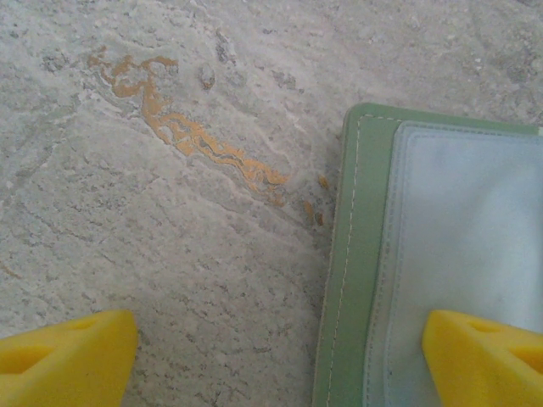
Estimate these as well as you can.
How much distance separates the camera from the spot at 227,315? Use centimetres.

9.8 cm

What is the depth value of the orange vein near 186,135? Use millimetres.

100 mm

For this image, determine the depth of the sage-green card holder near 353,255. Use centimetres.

9.2 cm

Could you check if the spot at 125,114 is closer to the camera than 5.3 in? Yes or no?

yes

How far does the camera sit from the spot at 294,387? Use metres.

0.097 m

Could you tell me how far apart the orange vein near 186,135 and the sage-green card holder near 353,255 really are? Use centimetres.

6.0 cm

